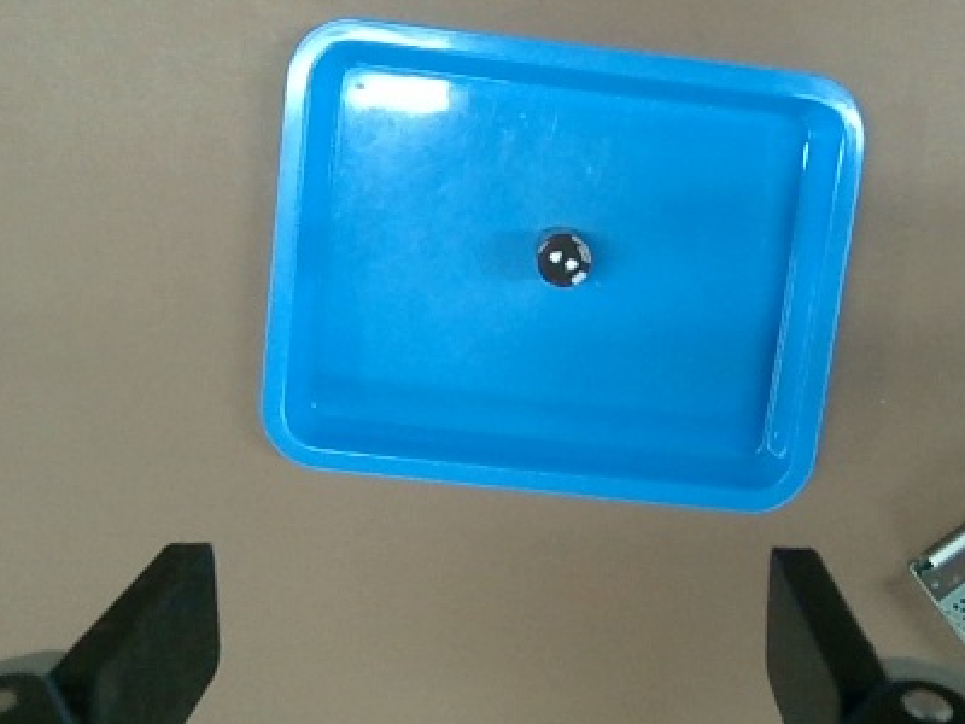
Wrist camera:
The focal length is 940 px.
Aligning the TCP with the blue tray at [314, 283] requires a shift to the left.
